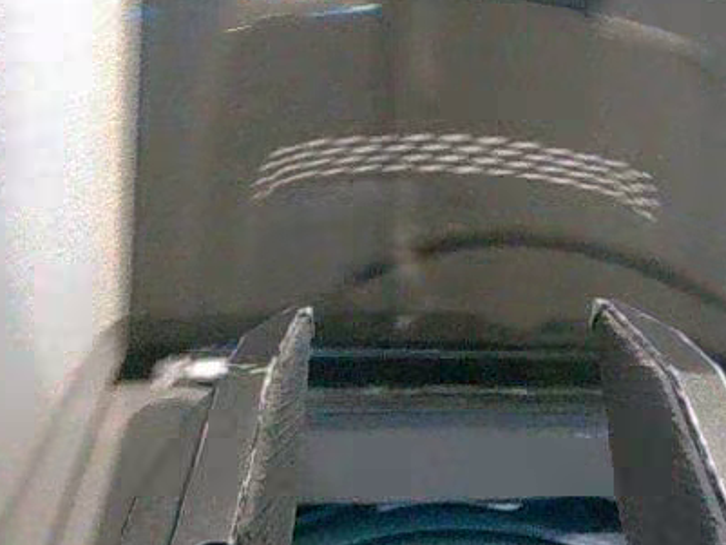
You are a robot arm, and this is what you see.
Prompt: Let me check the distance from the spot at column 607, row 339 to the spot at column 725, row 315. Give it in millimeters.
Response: 477

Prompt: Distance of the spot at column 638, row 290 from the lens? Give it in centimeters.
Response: 51.4

